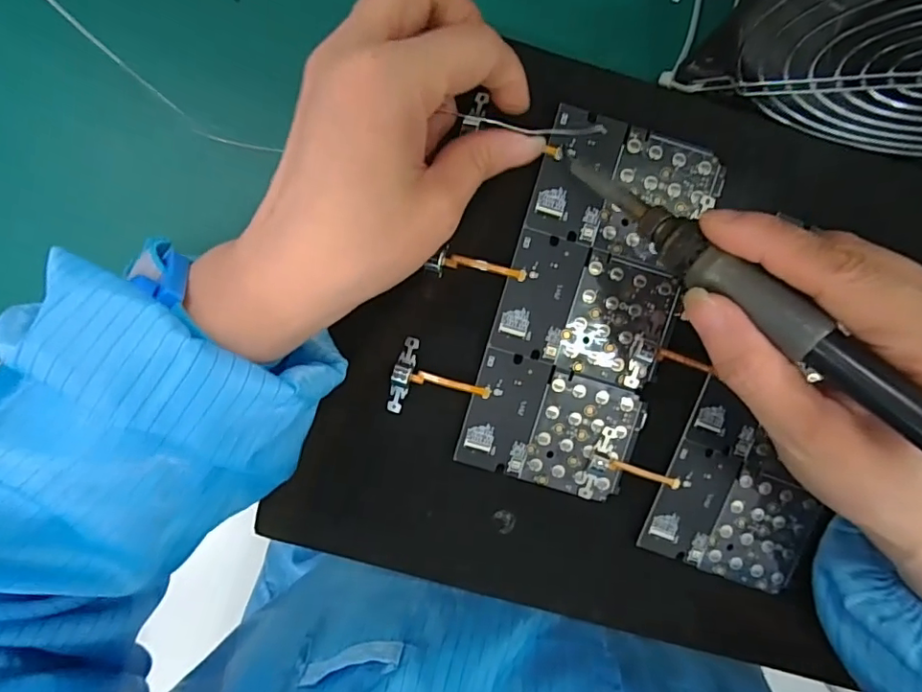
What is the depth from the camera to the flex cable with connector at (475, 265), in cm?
24.2
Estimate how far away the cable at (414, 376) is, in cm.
24.9
